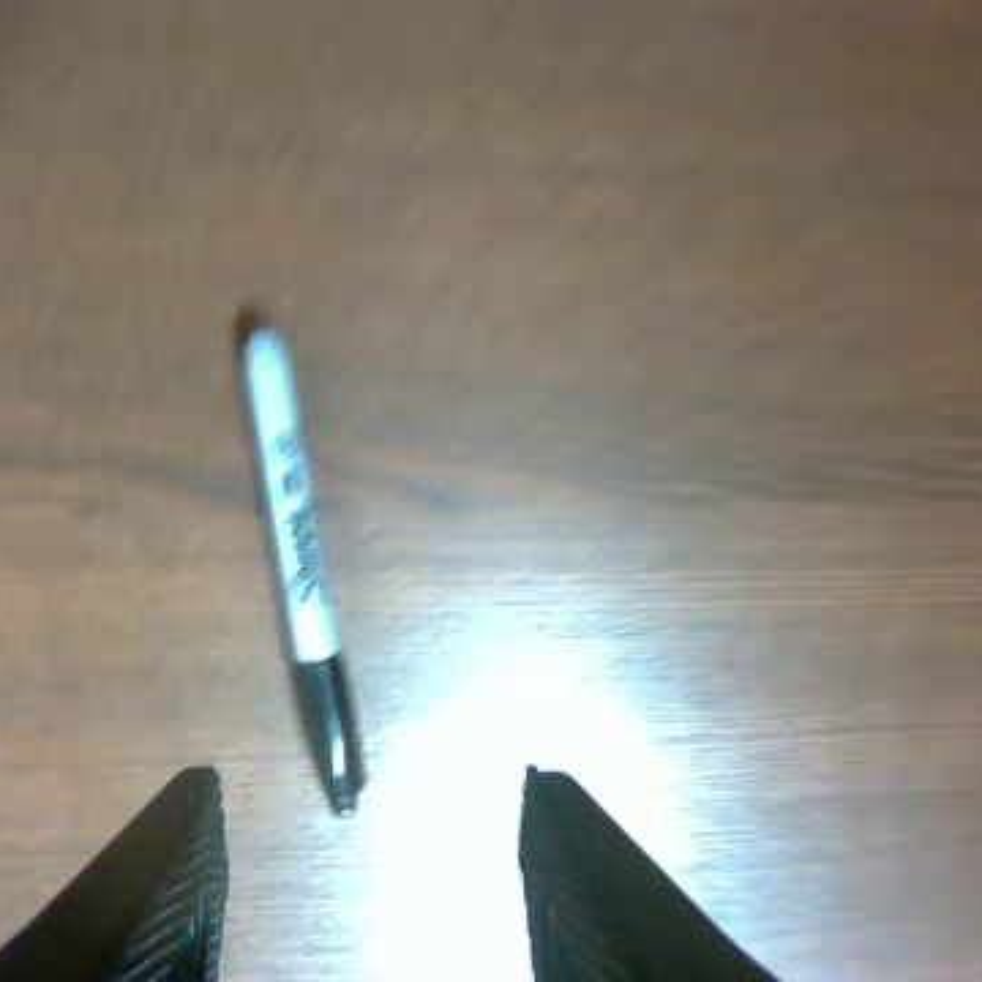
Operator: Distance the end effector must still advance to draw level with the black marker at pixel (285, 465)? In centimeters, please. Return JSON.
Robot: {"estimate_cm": 13.6}
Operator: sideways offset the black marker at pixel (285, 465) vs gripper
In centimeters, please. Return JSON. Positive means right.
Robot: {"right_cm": -2.4}
